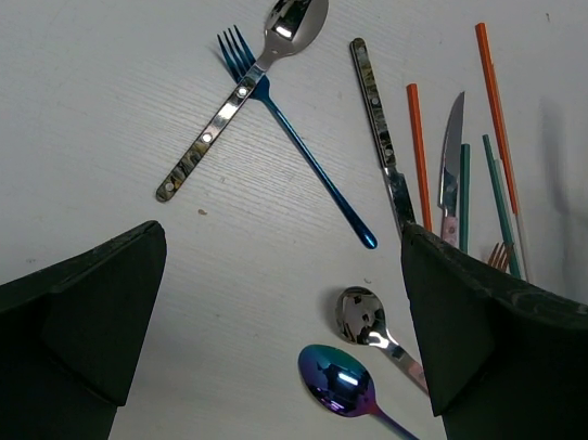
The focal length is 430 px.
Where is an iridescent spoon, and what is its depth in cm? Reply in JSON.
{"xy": [337, 380], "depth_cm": 33.5}
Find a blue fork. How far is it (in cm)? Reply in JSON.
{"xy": [299, 142], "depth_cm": 35.2}
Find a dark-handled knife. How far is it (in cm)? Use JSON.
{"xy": [380, 131], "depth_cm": 37.1}
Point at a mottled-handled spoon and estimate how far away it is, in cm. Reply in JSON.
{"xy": [284, 23], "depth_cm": 33.9}
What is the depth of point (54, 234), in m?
0.298
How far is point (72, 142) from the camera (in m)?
0.306
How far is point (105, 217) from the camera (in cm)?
30.8
